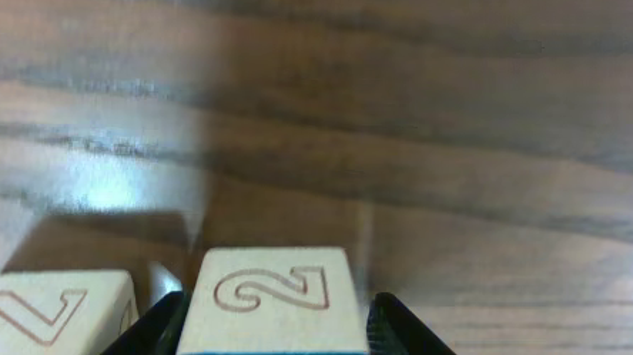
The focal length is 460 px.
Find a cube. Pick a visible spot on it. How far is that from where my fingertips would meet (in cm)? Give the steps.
Where the fingertips would meet: pixel (271, 317), depth ≈ 9.5 cm
Cube: pixel (274, 342), depth ≈ 7.2 cm
Forward = object depth - fingertip depth = 7.2 - 9.5 = -2.3 cm
Right of the fingertips ≈ 0.1 cm
Down from the fingertips ≈ -0.4 cm
Distance = √(forward² + right² + down²) = √((-2.3)² + 0.1² + (-0.4)²) = 2.3 cm
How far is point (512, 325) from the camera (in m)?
0.104
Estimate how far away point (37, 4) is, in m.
0.084
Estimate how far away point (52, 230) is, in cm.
9.8
